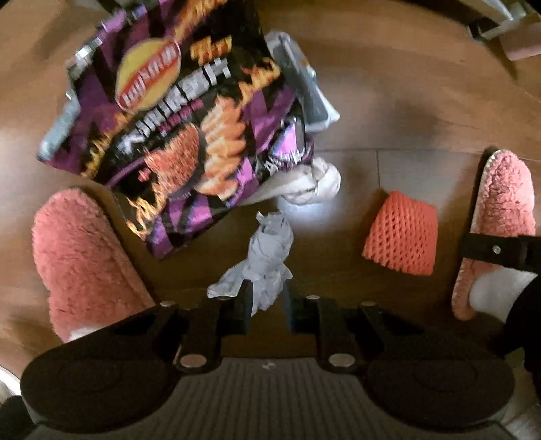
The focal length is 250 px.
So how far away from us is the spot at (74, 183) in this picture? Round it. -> Around 0.26 meters.
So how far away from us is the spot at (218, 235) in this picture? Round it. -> Around 0.28 meters.
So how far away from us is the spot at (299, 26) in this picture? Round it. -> Around 0.23 meters.
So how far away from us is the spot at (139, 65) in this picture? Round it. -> Around 0.14 meters.
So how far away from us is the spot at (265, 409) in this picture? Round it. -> Around 0.04 meters.
